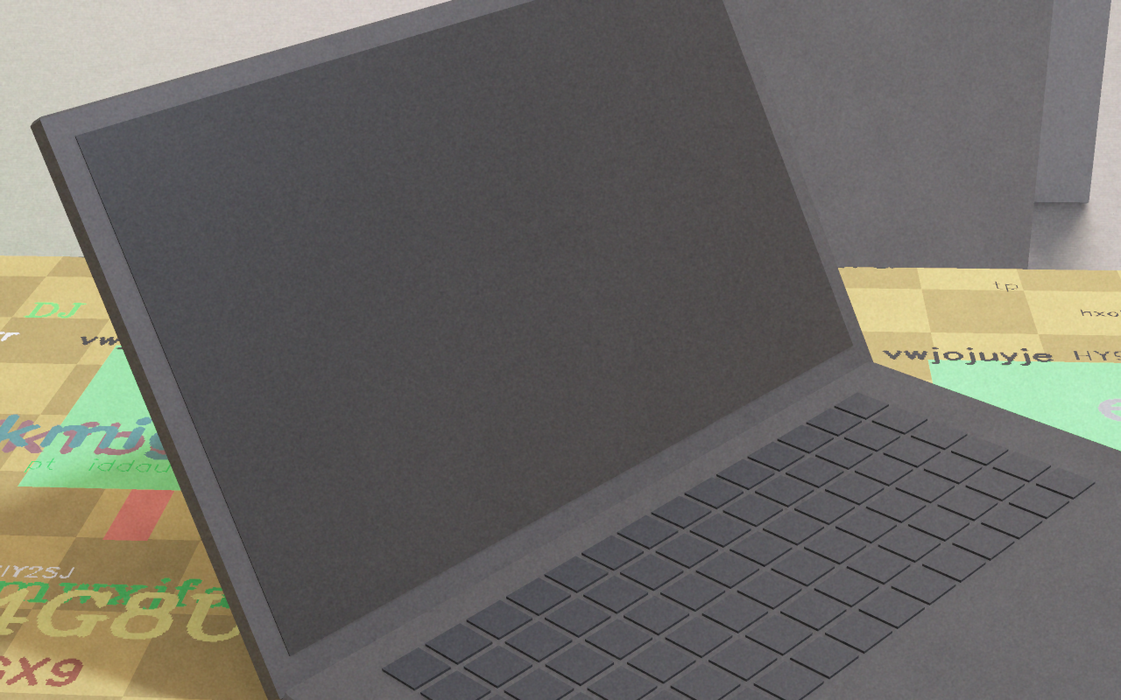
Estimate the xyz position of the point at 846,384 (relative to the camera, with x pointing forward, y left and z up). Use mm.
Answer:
(776, -122, -15)

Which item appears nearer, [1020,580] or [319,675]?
[319,675]

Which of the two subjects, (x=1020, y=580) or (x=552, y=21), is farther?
(x=552, y=21)

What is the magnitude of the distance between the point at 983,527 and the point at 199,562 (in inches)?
11.50

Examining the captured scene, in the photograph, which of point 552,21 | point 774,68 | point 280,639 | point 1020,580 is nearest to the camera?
point 280,639

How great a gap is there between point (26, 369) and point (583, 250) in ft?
0.949

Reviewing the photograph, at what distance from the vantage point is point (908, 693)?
0.583 metres

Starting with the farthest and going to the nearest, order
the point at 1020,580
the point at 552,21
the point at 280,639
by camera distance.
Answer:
the point at 552,21
the point at 1020,580
the point at 280,639

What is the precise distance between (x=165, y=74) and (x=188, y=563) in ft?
11.777

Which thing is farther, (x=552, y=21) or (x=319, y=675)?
(x=552, y=21)

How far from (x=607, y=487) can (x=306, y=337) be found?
0.138 metres

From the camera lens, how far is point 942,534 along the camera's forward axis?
0.665 m

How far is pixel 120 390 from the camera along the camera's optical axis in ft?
2.668

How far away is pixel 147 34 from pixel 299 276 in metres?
3.973

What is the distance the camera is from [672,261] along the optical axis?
2.400 feet

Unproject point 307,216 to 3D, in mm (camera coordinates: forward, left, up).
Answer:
(628, 87, 46)

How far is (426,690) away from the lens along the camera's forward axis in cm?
58.8

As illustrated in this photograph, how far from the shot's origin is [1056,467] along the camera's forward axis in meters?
0.708

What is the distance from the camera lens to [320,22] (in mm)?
4477

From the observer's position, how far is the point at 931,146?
2.064 metres

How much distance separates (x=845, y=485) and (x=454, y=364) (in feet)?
0.525

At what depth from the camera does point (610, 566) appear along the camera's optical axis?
2.137 ft

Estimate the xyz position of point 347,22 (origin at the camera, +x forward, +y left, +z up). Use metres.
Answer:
(4.471, 0.523, 0.804)
